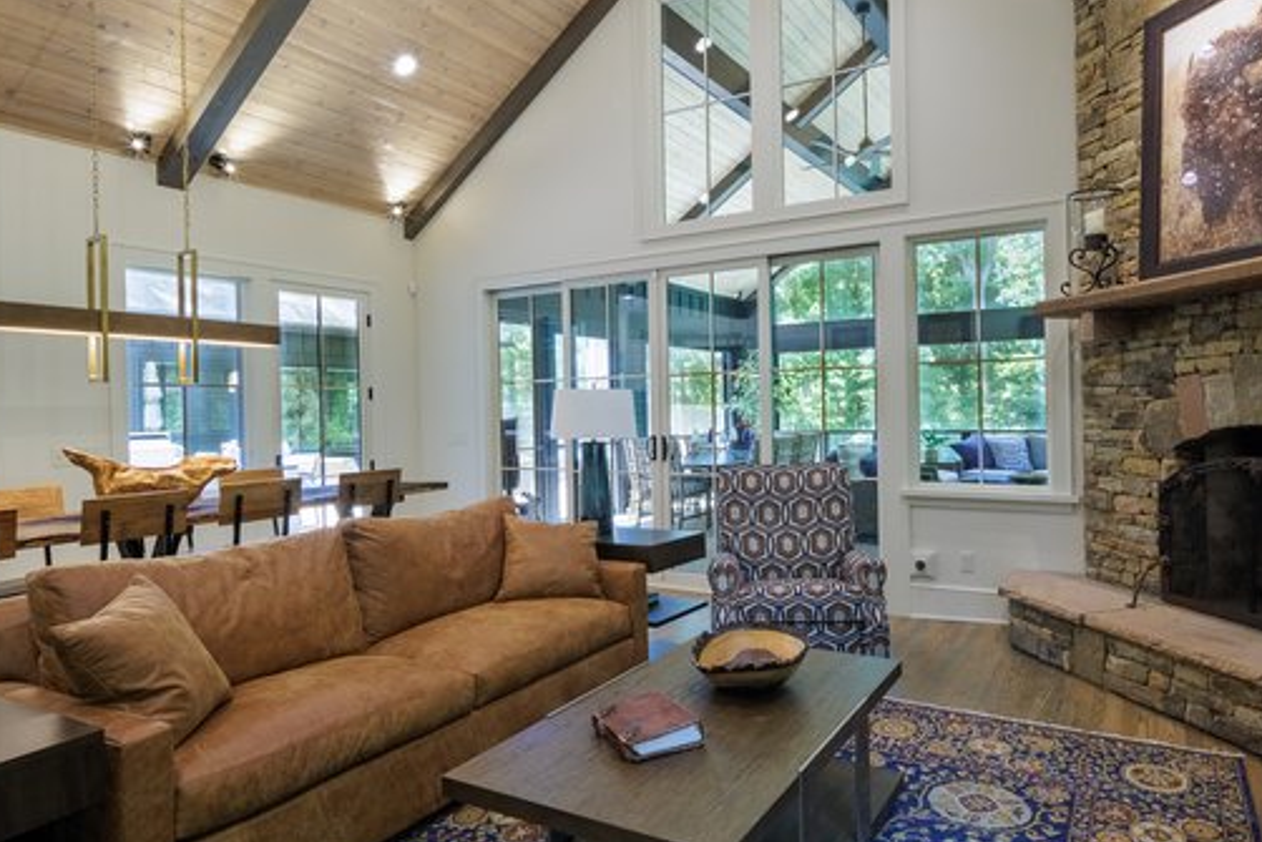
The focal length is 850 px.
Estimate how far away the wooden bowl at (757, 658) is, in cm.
235.9
